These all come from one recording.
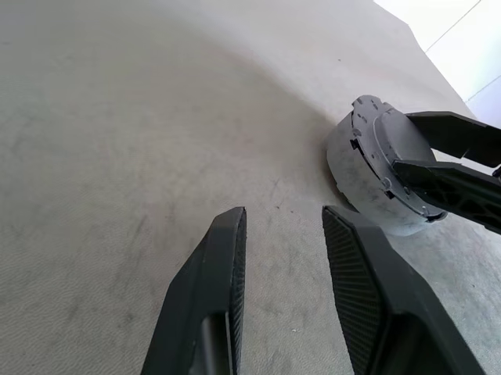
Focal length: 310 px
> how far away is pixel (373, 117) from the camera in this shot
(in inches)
8.0 in
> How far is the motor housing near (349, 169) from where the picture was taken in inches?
7.2 in
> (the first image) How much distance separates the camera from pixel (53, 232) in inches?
4.0 in
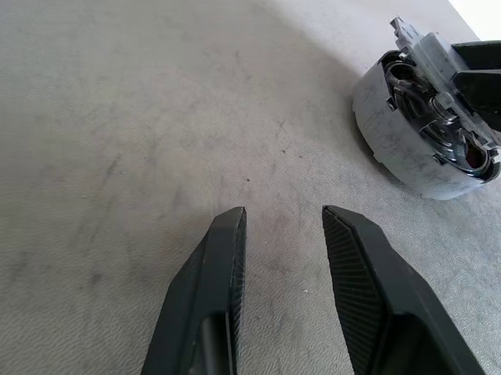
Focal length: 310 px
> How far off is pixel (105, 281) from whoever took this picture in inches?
3.3 in
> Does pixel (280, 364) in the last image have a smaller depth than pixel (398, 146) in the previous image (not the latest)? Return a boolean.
true
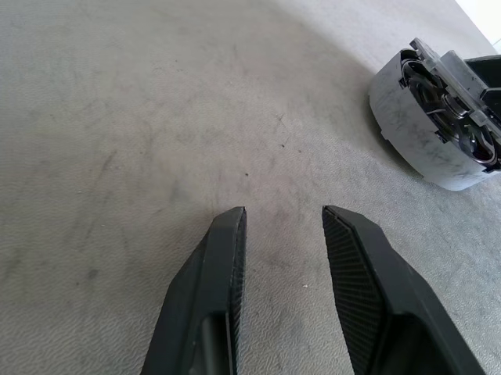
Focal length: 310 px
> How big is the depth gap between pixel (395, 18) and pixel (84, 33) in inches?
8.0 in
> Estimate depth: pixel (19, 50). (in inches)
4.0 in
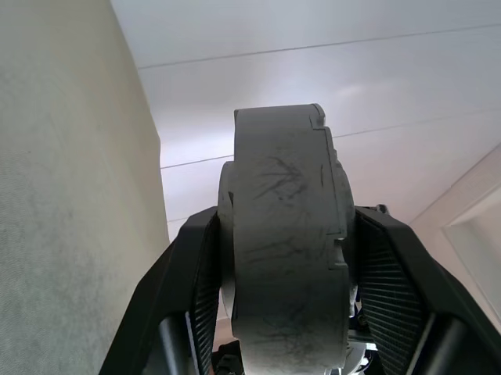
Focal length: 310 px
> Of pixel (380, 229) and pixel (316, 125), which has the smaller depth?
pixel (380, 229)
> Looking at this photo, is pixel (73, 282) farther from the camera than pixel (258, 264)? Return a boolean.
true
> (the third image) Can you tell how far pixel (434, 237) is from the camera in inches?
6.6 in
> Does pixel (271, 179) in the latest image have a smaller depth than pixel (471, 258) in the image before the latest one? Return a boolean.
true
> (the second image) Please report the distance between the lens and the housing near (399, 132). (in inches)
6.3 in
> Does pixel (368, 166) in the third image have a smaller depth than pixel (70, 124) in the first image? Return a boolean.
false
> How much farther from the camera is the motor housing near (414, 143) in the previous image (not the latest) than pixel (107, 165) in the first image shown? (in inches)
1.6 in
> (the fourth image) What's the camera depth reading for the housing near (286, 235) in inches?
3.1 in
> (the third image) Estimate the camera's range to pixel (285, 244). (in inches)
4.8 in
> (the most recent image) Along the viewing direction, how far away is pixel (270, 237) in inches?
3.2 in
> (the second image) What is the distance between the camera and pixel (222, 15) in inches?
6.9 in
